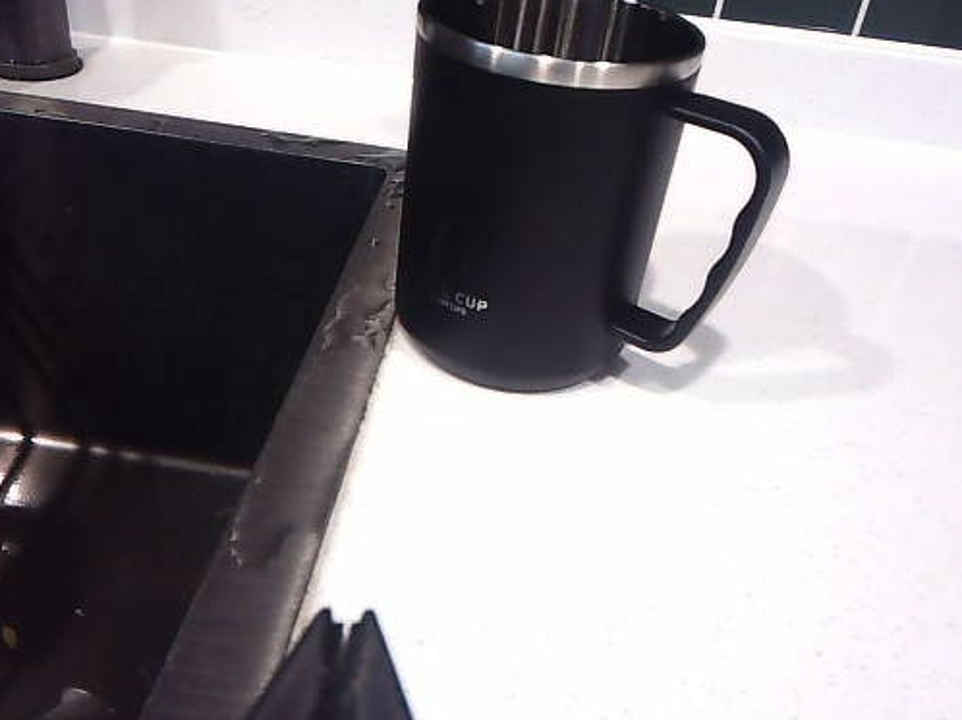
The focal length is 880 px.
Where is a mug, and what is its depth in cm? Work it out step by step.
Position in the image: (555, 182)
Opposite edges: (406, 178), (772, 205)
Apparent size = √((772 − 406)² + (205 − 178)²) = 367 px
Physical size ≈ 10.6 cm
Depth = focal length × physical size ÷ apparent size = 880 × 10.6 ÷ 367 = 25.4 cm
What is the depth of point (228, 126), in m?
0.438
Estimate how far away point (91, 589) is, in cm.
44.4
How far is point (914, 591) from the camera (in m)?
0.231
